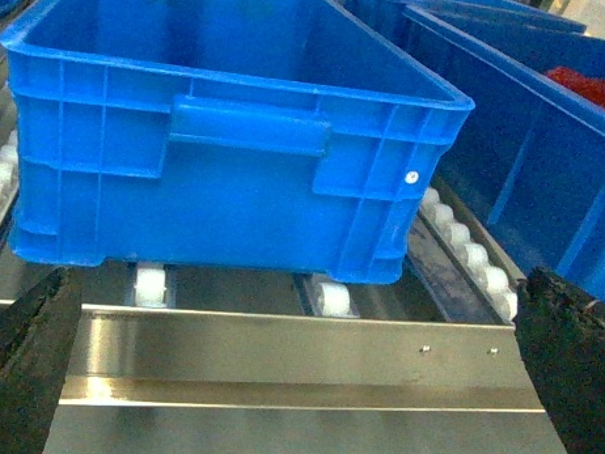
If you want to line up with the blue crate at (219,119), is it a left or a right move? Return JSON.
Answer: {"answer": "left"}
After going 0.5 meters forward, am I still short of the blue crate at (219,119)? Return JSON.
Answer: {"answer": false}
